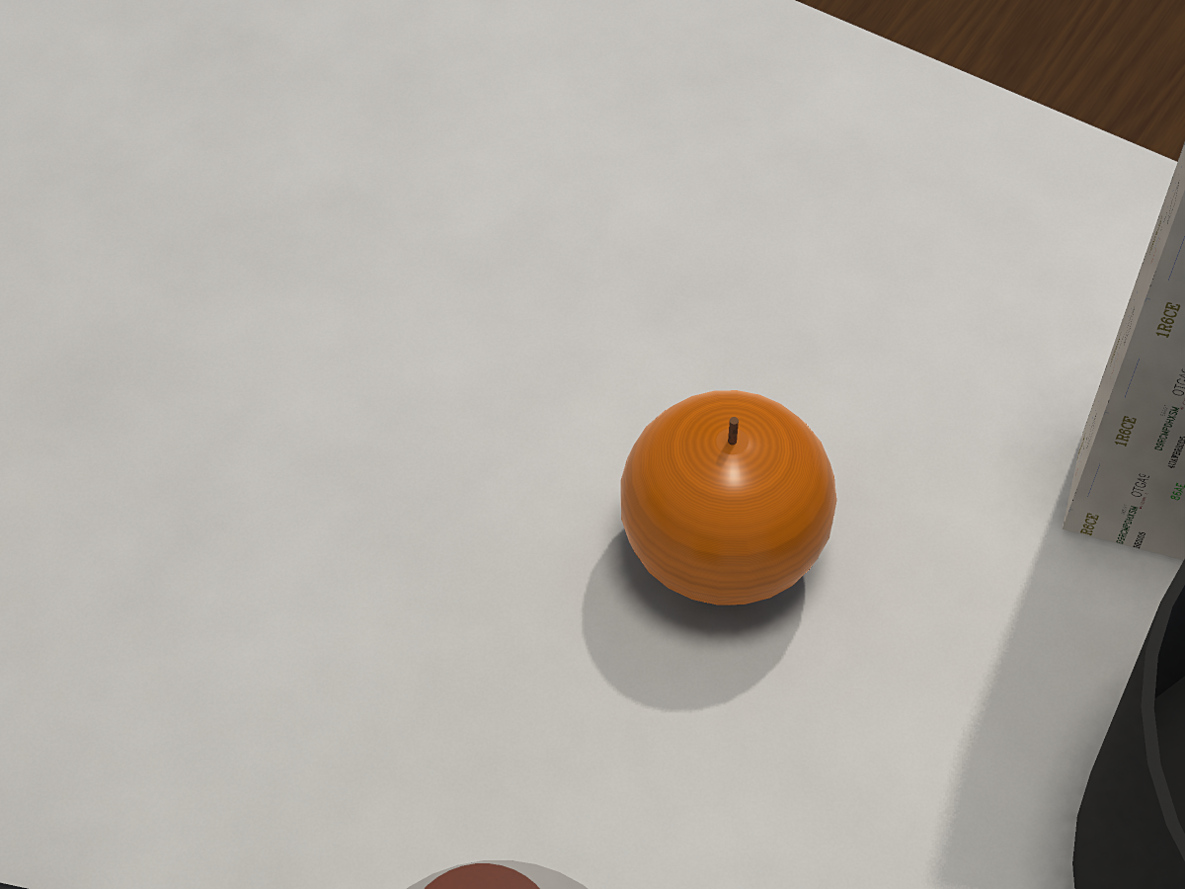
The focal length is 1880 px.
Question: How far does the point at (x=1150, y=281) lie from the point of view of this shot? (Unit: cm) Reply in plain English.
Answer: 48.3 cm.

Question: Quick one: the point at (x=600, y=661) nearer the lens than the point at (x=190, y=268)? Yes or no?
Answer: Yes.

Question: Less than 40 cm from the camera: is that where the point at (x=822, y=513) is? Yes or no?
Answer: No.

